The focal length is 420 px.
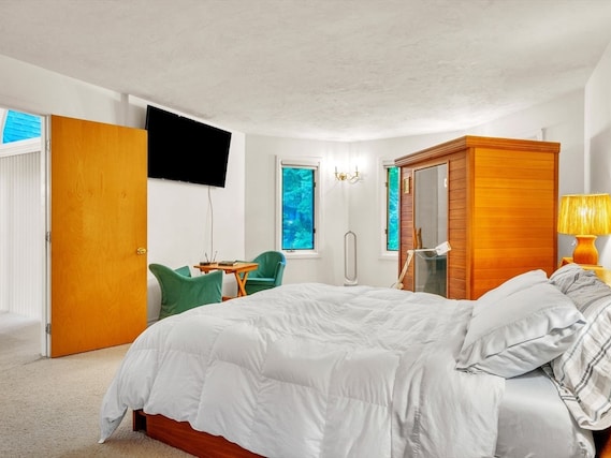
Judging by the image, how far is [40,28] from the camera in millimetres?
2780

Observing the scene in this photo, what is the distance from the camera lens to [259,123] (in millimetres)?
5439

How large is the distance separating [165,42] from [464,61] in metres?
2.30

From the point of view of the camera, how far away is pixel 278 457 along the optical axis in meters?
1.64

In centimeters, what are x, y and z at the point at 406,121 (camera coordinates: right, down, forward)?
(128, -136, 527)

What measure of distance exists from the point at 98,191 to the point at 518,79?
393 cm

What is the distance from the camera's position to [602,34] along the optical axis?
2.85 m

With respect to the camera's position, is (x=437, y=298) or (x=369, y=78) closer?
(x=437, y=298)

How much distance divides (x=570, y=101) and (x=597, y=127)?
0.95 metres

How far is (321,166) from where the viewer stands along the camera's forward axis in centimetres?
652

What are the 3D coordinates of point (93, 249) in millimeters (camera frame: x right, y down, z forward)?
(-1896, 183, 3750)

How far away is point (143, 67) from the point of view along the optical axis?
136 inches

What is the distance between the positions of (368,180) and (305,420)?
520 cm

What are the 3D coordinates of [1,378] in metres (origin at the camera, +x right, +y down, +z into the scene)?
(-2.26, 1.11, 3.12)

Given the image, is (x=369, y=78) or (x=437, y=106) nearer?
(x=369, y=78)

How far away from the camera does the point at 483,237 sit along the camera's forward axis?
3652 mm

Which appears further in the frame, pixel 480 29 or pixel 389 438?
pixel 480 29

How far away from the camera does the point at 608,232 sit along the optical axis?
262cm

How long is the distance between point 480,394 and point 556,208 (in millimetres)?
2976

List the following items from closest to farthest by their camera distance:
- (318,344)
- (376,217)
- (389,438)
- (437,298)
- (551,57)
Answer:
(389,438) < (318,344) < (437,298) < (551,57) < (376,217)

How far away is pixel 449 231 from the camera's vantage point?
4007mm

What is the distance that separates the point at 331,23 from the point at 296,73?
0.97 meters

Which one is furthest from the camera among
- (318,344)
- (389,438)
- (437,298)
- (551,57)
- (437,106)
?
(437,106)
